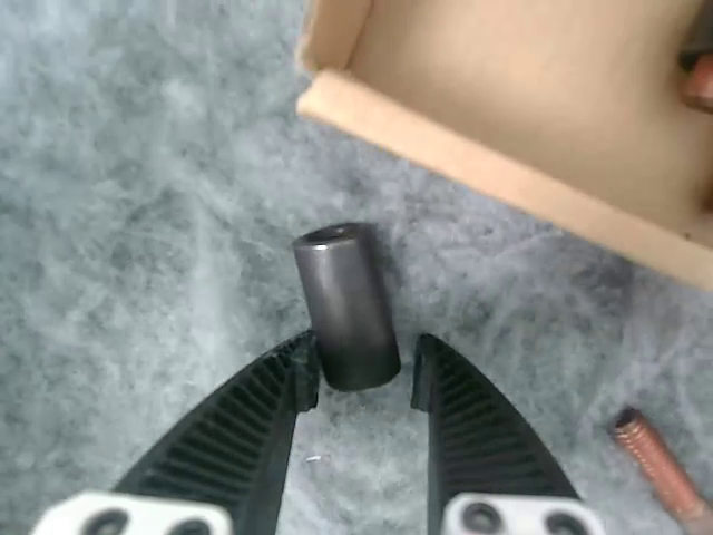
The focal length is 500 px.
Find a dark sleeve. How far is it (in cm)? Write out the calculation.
Location: (347, 304)
Edges: (331, 225), (369, 388)
Span in pixels = √((369 − 331)² + (388 − 225)²) = 167 px
True span ≈ 4.0 cm
Depth = focal length × true span ÷ span in pixels = 500 × 4.0 ÷ 167 = 12.0 cm
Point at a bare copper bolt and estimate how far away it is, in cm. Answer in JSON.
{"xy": [657, 451], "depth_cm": 13.0}
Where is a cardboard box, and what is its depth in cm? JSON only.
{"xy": [479, 167], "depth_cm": 8.2}
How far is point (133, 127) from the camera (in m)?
0.125
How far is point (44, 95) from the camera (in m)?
0.124
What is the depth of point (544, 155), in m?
0.124
